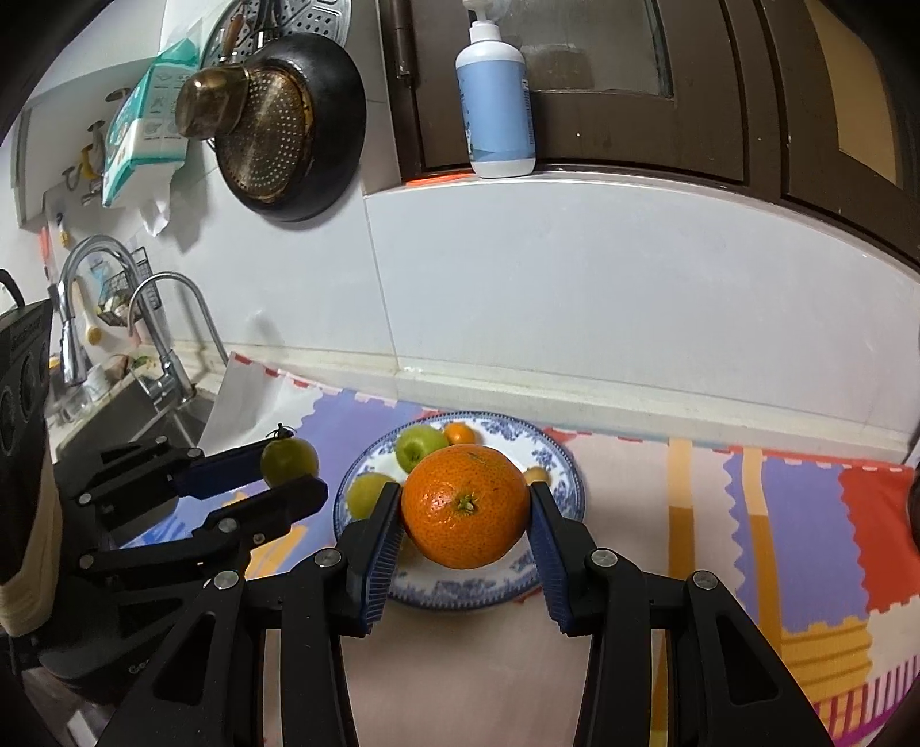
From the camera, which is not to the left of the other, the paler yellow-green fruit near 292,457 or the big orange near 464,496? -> The big orange
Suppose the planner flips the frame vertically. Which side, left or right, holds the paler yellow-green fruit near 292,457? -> Left
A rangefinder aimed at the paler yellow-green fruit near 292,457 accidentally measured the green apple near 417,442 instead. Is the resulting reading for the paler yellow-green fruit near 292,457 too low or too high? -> Too high
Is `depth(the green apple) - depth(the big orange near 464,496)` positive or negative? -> Positive
